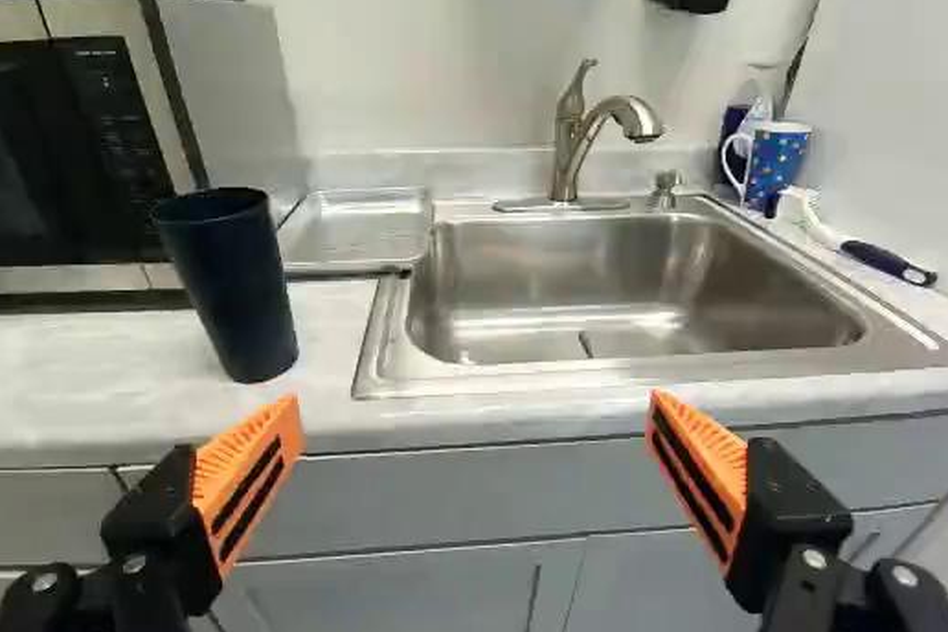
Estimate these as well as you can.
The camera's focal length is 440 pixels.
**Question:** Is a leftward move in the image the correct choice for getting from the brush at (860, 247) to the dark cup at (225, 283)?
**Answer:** yes

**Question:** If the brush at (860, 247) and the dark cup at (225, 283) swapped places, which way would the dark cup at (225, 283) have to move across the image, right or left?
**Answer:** right

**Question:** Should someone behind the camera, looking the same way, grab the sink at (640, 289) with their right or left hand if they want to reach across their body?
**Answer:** left

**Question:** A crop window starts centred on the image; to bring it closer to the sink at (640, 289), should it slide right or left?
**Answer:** right

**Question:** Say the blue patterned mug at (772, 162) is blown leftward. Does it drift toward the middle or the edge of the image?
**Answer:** the middle

